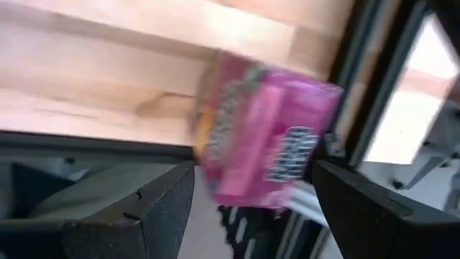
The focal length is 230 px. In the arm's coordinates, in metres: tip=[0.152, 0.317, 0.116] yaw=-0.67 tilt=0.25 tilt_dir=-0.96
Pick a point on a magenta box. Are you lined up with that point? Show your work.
Magenta box: pixel (262, 132)
Going straight down, the gripper lands at: (254, 169)
Offset right in the picture ~ 0.002 m
Offset up in the picture ~ 0.018 m
Picture right, in the arm's axes = (cos(yaw), sin(yaw)) = (cos(-0.67), sin(-0.67)) = (0.784, -0.621)
Picture up, in the arm's axes = (-sin(yaw), cos(yaw)) = (0.621, 0.784)
Move = offset right * picture right + offset up * picture up = 0.002 * (0.784, -0.621) + 0.018 * (0.621, 0.784) = (0.013, 0.013) m
Target = tip + move = (0.152, 0.317) + (0.013, 0.013) = (0.165, 0.330) m
Distance to move = sqrt(0.013**2 + 0.013**2) = 0.018 m
Lined up (within 0.02 m)? 0.018 < 0.02, so yes
